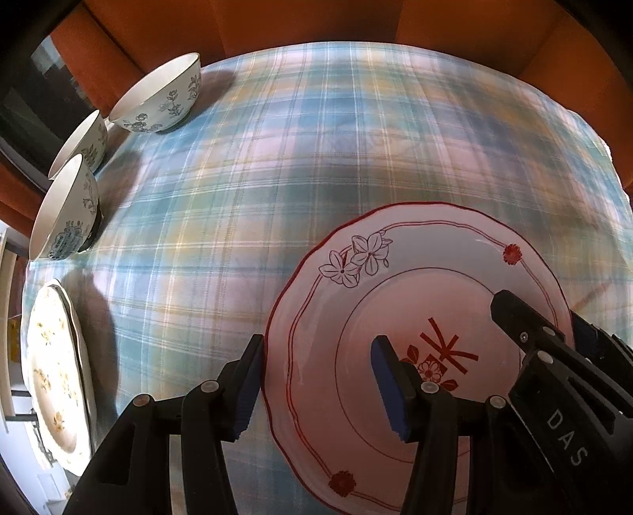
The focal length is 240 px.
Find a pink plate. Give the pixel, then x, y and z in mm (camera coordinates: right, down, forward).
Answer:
(435, 253), at (68, -14, 131)

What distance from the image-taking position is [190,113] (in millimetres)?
221

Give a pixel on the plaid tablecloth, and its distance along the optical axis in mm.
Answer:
[276, 166], 178 mm

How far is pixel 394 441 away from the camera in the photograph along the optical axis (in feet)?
0.332

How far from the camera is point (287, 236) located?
6.28 inches

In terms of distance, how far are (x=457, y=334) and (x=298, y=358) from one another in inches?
3.65

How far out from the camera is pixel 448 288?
0.430ft

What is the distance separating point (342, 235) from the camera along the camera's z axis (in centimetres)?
12.6

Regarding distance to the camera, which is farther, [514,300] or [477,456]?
[514,300]

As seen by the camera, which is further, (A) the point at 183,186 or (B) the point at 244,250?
(A) the point at 183,186

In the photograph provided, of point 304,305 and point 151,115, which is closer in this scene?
point 304,305

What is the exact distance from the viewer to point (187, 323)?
150 mm

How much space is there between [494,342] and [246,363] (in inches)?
5.54

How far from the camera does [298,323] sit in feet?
0.368

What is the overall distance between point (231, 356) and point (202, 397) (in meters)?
0.077

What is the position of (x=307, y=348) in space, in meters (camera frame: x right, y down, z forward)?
(-0.006, 0.034, 0.112)

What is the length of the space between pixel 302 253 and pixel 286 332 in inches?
2.40

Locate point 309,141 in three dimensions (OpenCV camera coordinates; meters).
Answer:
(-0.008, -0.114, 0.182)

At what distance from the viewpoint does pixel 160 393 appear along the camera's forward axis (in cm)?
13.7
